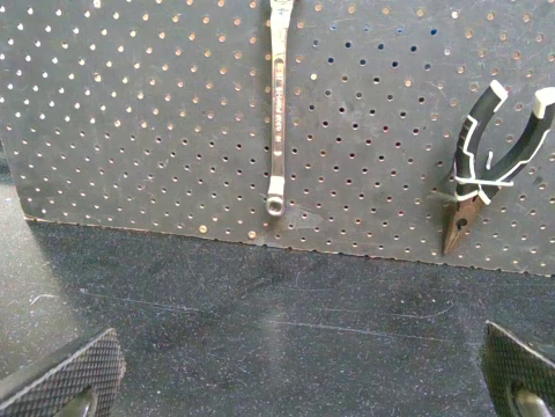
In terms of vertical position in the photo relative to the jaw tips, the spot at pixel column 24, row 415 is further down.
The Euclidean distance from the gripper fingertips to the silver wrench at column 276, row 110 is 26cm.
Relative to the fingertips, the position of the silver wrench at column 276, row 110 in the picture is higher.
